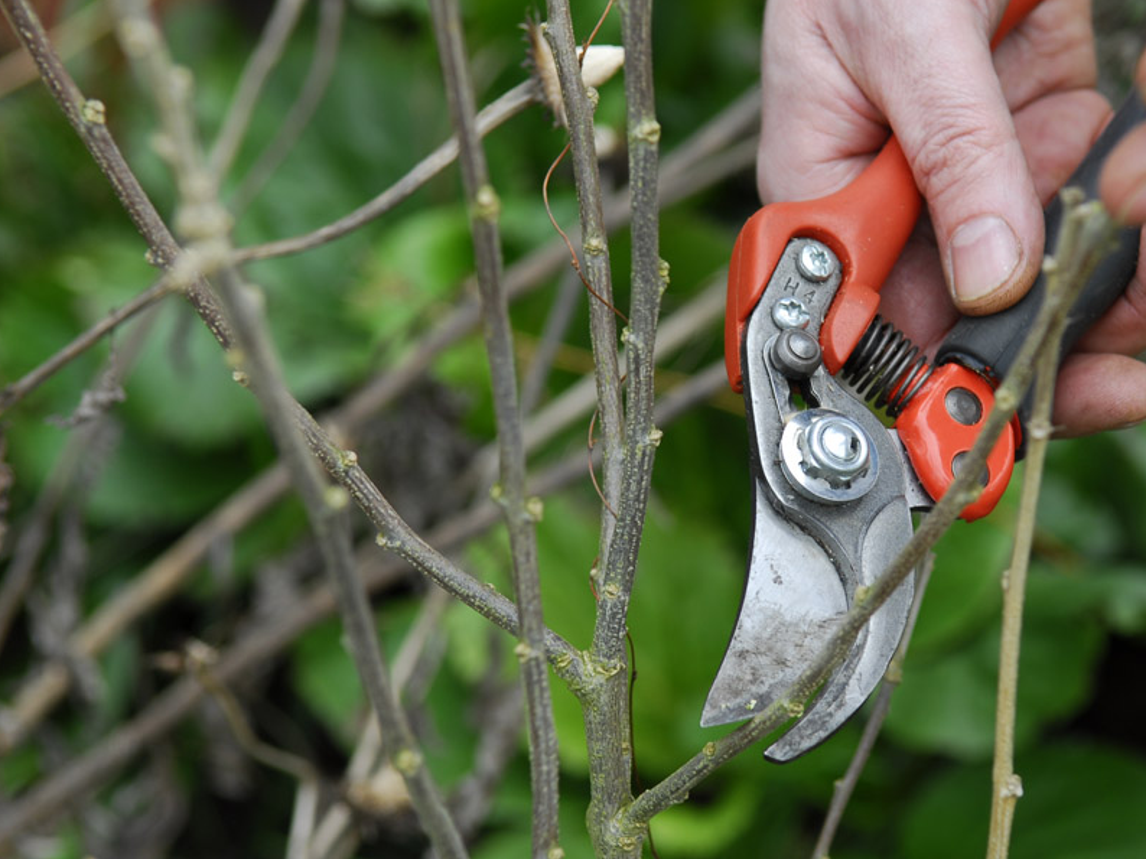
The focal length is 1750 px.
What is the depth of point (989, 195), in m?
0.403
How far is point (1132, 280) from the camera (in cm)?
41.9
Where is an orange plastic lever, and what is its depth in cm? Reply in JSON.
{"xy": [850, 225], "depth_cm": 41.6}
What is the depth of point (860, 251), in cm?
41.7
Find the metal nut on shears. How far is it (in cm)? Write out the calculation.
Pixel: (827, 455)
Edge pixels: (788, 422), (869, 490)
Size in pixels = √((869 − 788)² + (490 − 422)²) = 106 px
Real size ≈ 2.3 cm
Depth = focal length × real size / size in pixels = 1750 × 2.3 / 106 = 38.0 cm
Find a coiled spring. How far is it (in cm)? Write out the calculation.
Pixel: (885, 367)
Edge pixels: (868, 325), (904, 409)
Size in pixels = √((904 − 868)² + (409 − 325)²) = 91 px
Real size ≈ 2.2 cm
Depth = focal length × real size / size in pixels = 1750 × 2.2 / 91 = 42.3 cm
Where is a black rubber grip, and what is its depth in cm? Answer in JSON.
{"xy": [1096, 293], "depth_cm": 41.5}
